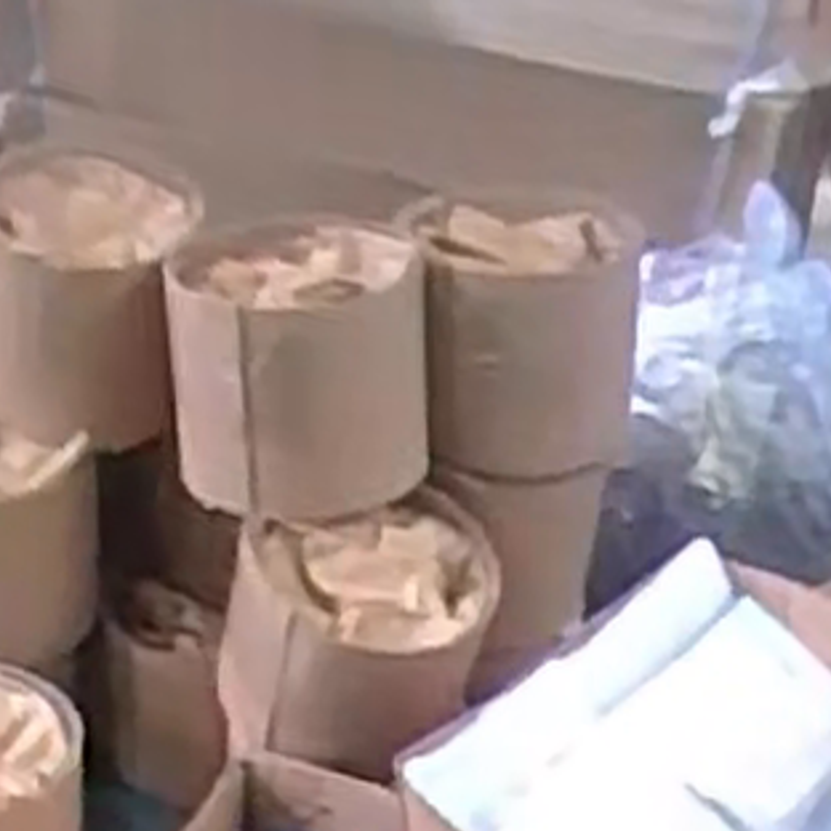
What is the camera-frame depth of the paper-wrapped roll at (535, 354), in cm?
79.3
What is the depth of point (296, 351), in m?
0.71
